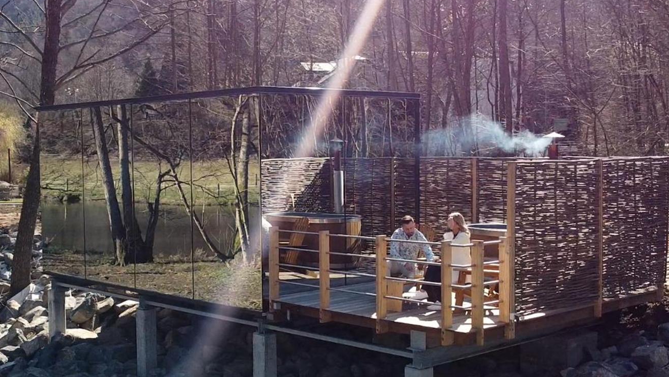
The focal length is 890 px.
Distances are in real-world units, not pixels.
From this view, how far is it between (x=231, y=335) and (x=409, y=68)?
1433 cm

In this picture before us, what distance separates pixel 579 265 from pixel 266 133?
3.80 meters

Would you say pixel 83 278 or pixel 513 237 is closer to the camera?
pixel 513 237

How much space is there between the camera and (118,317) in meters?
14.4

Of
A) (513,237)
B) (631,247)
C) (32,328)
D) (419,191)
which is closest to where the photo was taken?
(513,237)

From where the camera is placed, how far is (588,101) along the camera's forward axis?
25805 millimetres

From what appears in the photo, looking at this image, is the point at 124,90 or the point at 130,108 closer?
the point at 130,108

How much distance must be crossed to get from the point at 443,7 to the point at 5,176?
19712mm

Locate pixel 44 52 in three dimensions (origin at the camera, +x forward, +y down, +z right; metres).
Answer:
(16.19, -2.51, -5.37)

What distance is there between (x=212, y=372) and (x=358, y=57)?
16067mm

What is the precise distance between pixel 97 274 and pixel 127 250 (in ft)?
3.40

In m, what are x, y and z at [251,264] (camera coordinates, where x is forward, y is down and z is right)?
(10.53, 0.91, -0.99)

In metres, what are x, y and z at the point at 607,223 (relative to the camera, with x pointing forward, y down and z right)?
(10.35, 0.41, 3.11)

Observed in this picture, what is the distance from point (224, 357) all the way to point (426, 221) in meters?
3.46

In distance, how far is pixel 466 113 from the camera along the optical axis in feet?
74.9

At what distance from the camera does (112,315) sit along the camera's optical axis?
14.7 metres

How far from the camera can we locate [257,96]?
10.1 meters

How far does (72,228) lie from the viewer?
44.8ft

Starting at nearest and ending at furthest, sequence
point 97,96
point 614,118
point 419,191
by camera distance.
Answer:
point 419,191 → point 614,118 → point 97,96

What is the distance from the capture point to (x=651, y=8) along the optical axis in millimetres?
22478

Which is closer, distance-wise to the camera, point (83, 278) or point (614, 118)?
point (83, 278)

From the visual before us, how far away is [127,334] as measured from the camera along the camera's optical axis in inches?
550

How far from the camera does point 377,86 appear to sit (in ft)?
98.1
